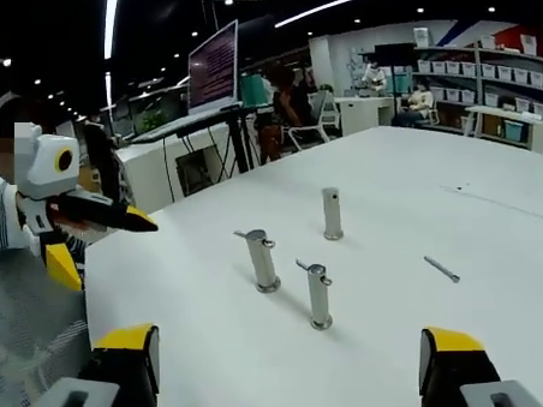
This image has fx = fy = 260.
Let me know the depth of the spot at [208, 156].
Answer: The depth is 224.3 cm.
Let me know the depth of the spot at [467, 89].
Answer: The depth is 336.8 cm.
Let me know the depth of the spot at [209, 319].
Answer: The depth is 22.8 cm.
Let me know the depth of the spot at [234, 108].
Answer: The depth is 60.0 cm.
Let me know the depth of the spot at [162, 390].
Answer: The depth is 15.4 cm.
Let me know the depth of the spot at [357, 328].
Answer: The depth is 18.9 cm.
